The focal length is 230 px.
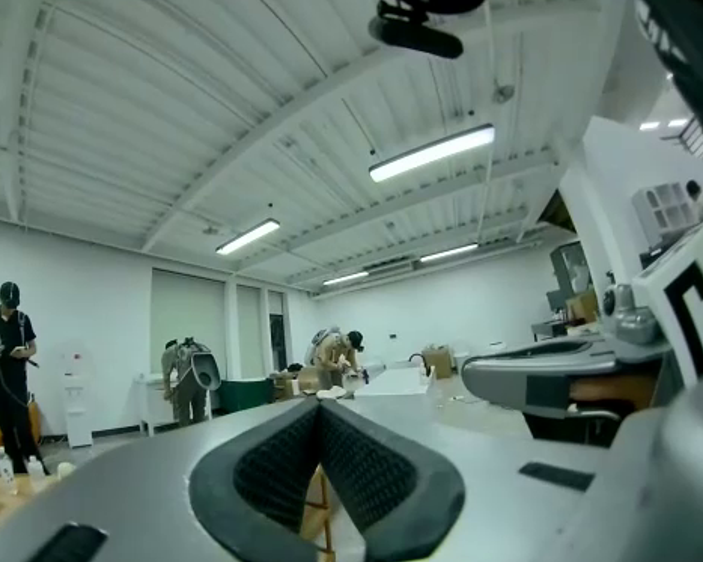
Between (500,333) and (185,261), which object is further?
(500,333)

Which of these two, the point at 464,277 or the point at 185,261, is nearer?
the point at 185,261

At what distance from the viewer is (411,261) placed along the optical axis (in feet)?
16.87

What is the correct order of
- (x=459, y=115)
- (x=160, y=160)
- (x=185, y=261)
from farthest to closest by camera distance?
(x=185, y=261) > (x=459, y=115) > (x=160, y=160)

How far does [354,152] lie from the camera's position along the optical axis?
208.6 centimetres

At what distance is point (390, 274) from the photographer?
17.314 ft

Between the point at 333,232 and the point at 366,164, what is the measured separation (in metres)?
1.23

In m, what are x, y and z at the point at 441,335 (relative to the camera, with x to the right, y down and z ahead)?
(2.104, 1.228, 5.121)

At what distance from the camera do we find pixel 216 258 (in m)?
3.71

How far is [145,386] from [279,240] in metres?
2.89

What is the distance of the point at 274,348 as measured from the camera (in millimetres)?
4860

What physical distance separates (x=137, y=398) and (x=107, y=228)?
241.1cm

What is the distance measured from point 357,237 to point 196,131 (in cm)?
295.6

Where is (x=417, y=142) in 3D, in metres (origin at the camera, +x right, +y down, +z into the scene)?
(0.681, -1.357, 2.069)

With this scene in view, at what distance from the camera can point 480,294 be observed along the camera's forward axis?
195.10 inches

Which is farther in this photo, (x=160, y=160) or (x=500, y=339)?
(x=500, y=339)

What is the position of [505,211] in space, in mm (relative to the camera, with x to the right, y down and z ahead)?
(2799, -1250, 3775)

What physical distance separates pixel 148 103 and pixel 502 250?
19.896 feet

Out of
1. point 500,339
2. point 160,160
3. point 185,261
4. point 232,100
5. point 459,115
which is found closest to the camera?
point 232,100

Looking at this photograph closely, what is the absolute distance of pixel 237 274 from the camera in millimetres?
4305

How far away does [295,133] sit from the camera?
5.655 feet

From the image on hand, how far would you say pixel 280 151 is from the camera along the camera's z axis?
1874 mm

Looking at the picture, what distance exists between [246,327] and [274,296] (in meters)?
1.11
